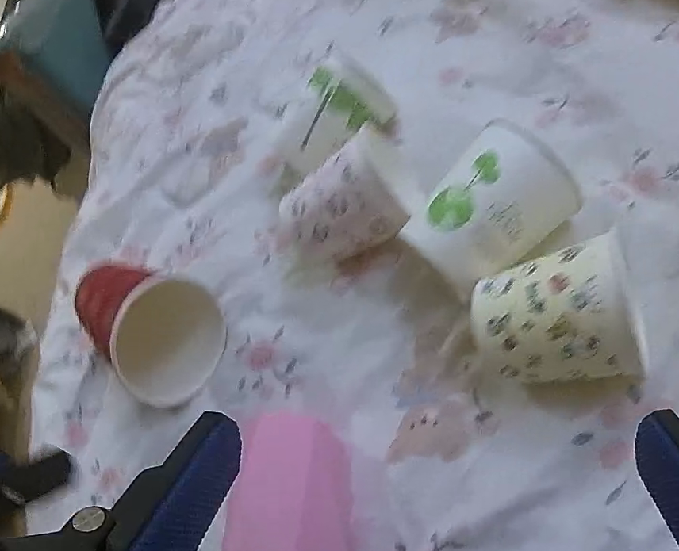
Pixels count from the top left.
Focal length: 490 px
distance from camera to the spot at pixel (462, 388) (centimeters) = 24
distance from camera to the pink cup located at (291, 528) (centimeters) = 19
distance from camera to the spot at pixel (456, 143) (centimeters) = 32
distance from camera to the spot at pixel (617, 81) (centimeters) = 27
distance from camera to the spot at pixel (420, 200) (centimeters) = 30
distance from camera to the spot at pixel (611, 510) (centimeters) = 17
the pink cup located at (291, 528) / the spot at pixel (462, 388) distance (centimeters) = 11
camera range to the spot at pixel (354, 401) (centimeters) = 27
